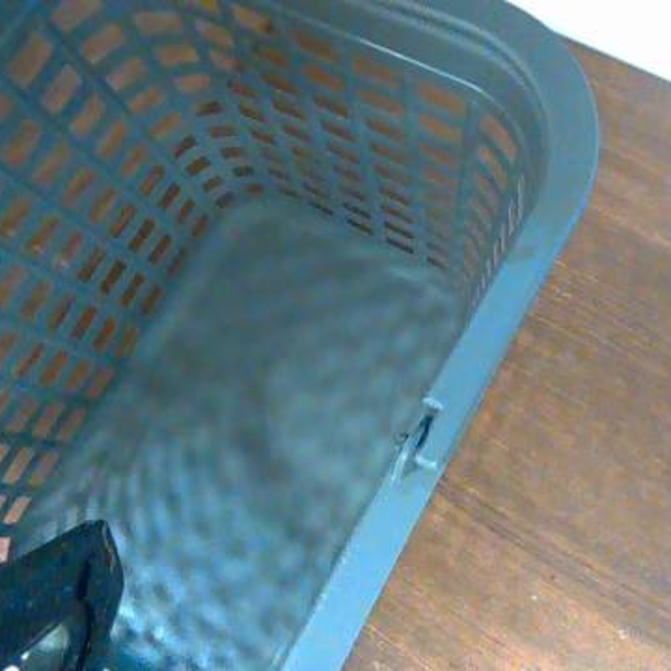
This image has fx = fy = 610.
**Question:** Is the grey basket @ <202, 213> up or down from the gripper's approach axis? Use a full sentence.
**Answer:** For pointing at the grey basket @ <202, 213>, the required vertical shift in the gripper frame is down.

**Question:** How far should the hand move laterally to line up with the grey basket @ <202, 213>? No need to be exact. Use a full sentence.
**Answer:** Taken left-right from the claw, the grey basket @ <202, 213> is located 7 in to the left.

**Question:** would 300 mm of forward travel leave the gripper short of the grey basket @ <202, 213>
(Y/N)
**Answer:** Y.

